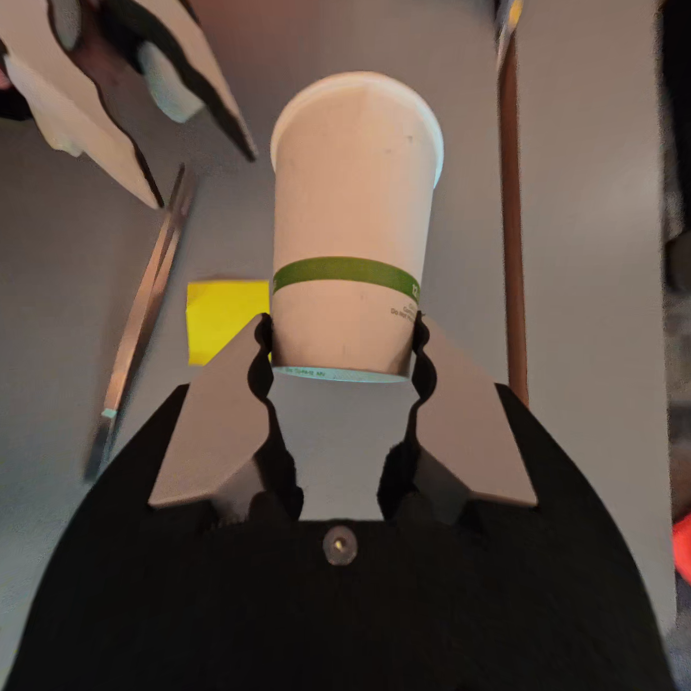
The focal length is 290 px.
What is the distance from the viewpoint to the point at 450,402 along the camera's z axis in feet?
0.27

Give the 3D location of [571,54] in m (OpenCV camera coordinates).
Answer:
(0.236, -0.303, 0.302)

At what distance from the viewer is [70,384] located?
0.27m

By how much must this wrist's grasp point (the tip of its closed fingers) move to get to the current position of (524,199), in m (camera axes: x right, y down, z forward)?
(0.187, -0.136, 0.149)

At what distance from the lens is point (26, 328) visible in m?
0.27

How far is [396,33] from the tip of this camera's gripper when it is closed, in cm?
33.1

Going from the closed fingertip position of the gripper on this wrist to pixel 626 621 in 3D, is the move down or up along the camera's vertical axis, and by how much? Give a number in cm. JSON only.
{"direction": "down", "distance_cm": 5.7}

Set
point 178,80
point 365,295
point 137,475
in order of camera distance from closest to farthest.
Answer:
point 137,475 → point 365,295 → point 178,80

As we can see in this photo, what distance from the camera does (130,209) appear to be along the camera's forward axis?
27.3cm

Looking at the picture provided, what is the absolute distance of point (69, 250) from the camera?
0.883 ft

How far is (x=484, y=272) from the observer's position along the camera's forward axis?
29.9cm

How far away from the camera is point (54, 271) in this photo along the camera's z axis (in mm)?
268

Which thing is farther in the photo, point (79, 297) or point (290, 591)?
point (79, 297)

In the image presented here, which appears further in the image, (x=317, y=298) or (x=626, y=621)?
(x=317, y=298)

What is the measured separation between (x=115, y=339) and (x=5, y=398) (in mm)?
108

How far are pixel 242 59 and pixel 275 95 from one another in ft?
0.15

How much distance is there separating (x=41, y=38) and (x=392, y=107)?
0.14 meters

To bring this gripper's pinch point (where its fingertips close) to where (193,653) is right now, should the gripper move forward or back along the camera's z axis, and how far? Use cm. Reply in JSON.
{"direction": "back", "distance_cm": 11.3}

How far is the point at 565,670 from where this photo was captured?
38mm

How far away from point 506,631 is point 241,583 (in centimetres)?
3.9

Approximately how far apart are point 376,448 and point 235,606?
26.0 cm

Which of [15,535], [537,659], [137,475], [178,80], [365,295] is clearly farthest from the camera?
[15,535]

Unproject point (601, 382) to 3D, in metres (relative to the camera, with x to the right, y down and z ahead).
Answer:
(0.272, 0.039, 0.308)

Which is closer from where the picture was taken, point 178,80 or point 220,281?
point 178,80

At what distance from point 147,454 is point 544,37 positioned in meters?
0.49

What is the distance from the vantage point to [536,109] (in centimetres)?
30.1

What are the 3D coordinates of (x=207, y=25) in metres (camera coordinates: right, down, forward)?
(-0.131, -0.306, 0.276)
